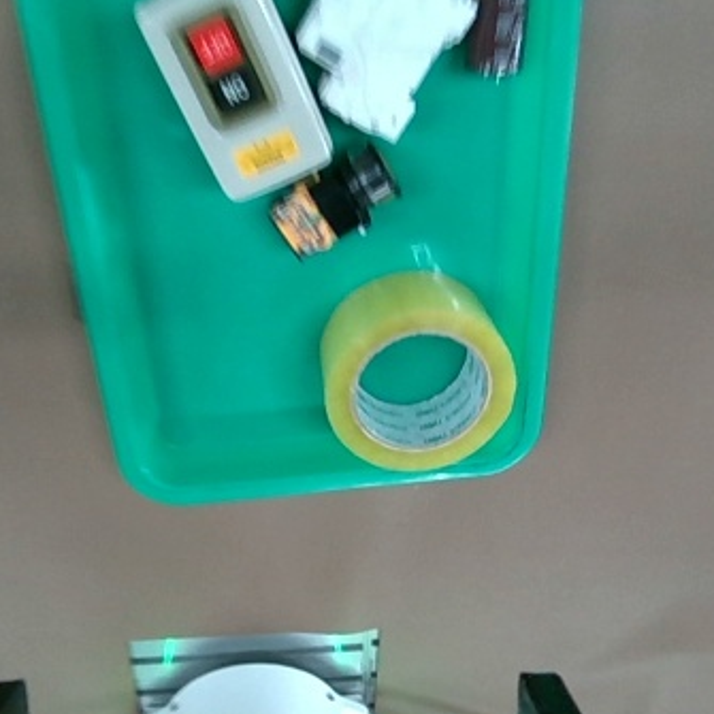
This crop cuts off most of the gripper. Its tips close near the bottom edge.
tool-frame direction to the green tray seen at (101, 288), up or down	up
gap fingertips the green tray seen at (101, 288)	33.3 cm
